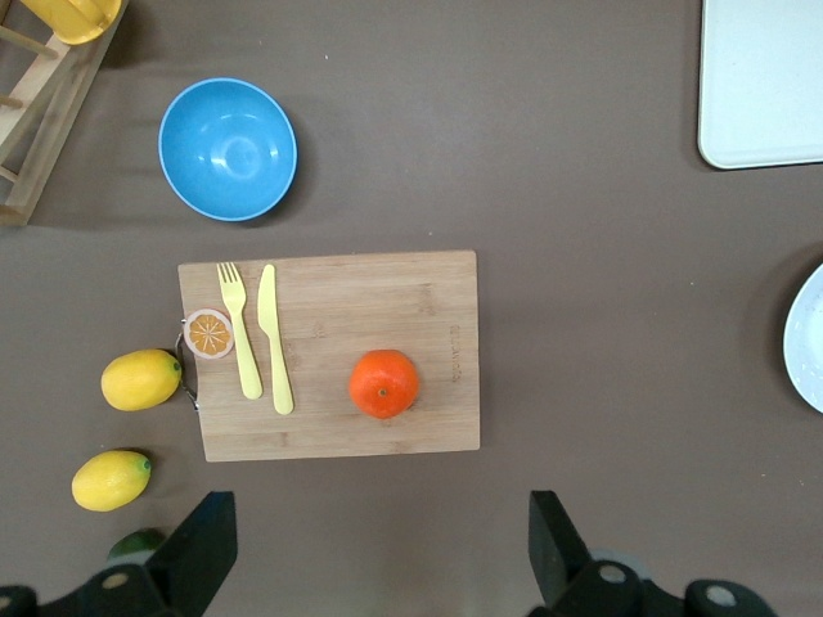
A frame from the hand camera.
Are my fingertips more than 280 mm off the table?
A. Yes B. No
A
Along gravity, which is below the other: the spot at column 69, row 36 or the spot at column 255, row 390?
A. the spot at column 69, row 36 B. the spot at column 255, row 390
B
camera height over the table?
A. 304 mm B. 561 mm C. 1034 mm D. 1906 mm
B
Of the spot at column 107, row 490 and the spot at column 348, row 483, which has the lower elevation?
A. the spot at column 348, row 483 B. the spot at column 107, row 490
A
